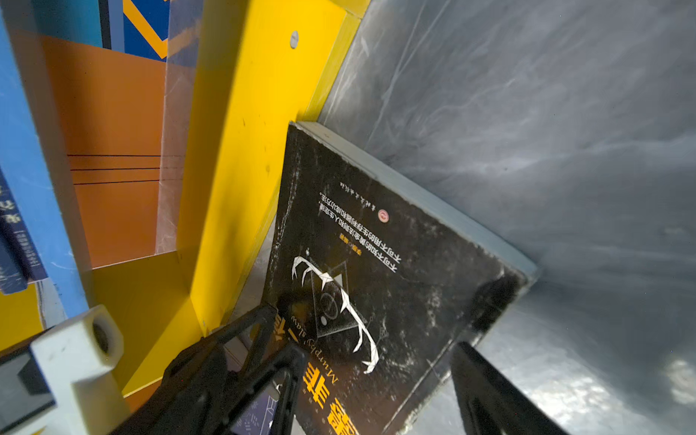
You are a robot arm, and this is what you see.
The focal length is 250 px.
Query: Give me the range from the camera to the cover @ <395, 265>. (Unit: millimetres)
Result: 127 millimetres
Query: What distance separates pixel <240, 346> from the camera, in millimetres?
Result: 329 millimetres
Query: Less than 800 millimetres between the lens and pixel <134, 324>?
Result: Yes
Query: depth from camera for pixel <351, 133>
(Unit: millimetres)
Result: 155 millimetres
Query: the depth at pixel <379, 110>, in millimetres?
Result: 139 millimetres
